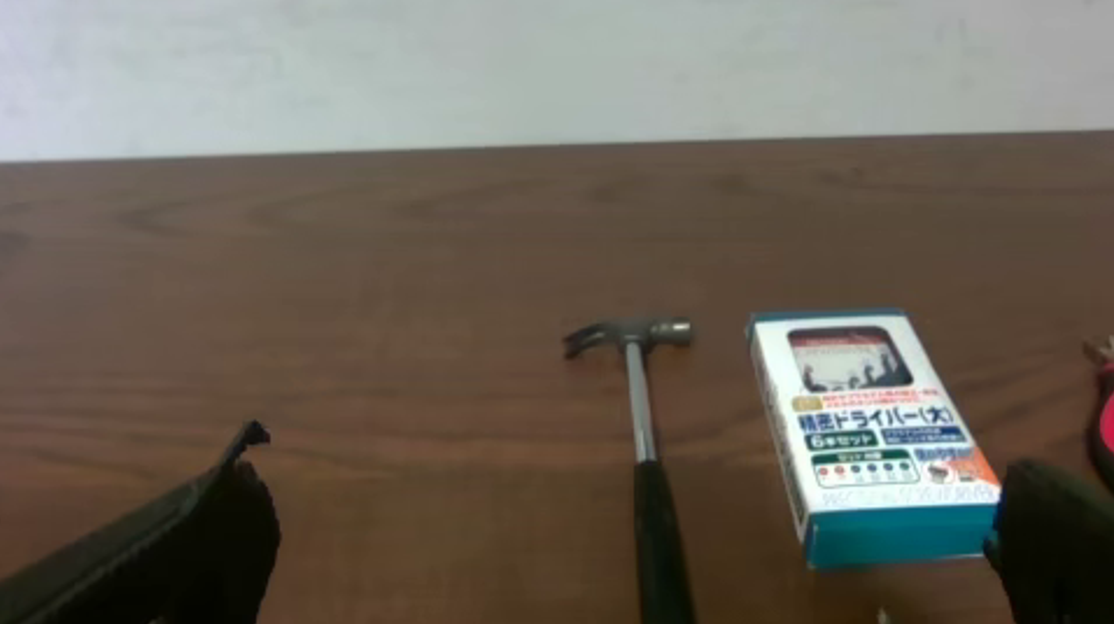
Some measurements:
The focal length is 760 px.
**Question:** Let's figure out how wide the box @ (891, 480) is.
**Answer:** 7.8 centimeters

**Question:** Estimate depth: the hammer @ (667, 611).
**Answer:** 25.4 centimeters

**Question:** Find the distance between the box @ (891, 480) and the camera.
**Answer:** 28.5 centimeters

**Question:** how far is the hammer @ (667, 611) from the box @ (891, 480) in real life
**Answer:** 9.8 centimeters

